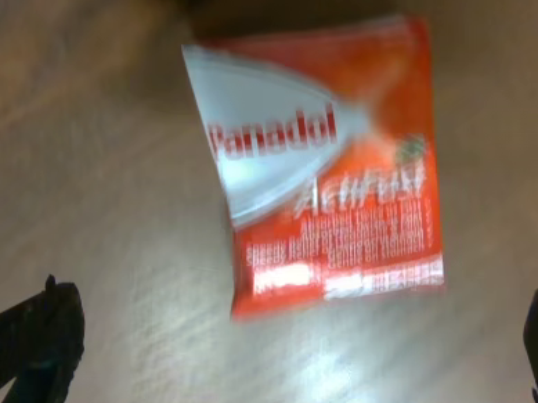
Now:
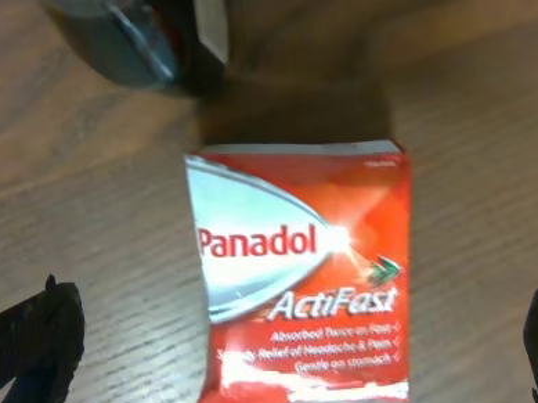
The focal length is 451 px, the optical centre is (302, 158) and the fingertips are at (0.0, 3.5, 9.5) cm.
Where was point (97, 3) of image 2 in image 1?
out of view
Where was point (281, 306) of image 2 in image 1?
[306, 197]
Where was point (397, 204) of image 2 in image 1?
[416, 76]
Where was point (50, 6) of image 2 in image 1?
out of view
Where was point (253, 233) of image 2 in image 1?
[268, 121]
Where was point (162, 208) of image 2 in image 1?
[162, 122]
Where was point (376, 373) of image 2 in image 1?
[410, 258]
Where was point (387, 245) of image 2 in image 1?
[411, 121]
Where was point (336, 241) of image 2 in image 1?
[356, 122]
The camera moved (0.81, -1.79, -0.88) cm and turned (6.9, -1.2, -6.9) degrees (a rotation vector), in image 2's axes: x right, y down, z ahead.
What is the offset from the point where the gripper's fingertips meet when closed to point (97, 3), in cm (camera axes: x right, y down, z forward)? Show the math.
In image 1: out of view, so can't triangulate
Estimated depth: about 7.9 cm
Right of the camera = (x - centre x) * depth / focal length = (97 - 302) * 7.9 / 451 = -3.6 cm
Down from the camera = (y - centre y) * depth / focal length = (3 - 158) * 7.9 / 451 = -2.7 cm
From the fingertips = (right, down, depth) - fingertips = (-3.6, -2.7, 7.9) - (0.0, 3.5, 9.5) = (-3.6, -6.2, -1.6) cm
Between the fingers? no
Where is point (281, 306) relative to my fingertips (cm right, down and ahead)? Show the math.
In image 1: (306, 197)
Lens distortion: small
Corrected for the turn = (306, 197) rotated by (-6.9, 1.2, 6.9) degrees = (307, 253)
Shift in y = 253 - 306 = -53 px
Pixels from centre = 253 - 158 = 95 px
Depth = (focal length * move down - pixels from centre * move ahead) / shift = (451 * (-1.79) - 95 * (-0.88)) / (-53) = (-807.29 - (-83.6)) / (-53) = -723.69 / (-53) = 13.7 cm
Right of the camera = (x - centre x) * depth / focal length = (281 - 302) * 13.7 / 451 = -0.6 cm
Down from the camera = (y - centre y) * depth / focal length = (306 - 158) * 13.7 / 451 = 4.5 cm
From the fingertips = (right, down, depth) - fingertips = (-0.6, 4.5, 13.7) - (0.0, 3.5, 9.5) = (-0.6, 1.0, 4.2) cm
Between the fingers? no
